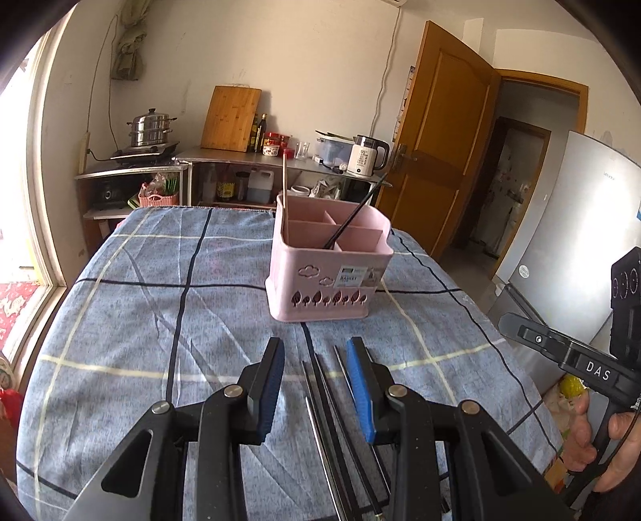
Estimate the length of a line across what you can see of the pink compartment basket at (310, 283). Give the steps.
Actual span: about 17.3 cm
Edges: (321, 320), (338, 200)
Apparent span = sqrt((338 - 321)^2 + (320 - 200)^2) = 121 px
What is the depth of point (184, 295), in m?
0.309
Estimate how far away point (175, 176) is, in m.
1.056
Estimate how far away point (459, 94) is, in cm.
108.9
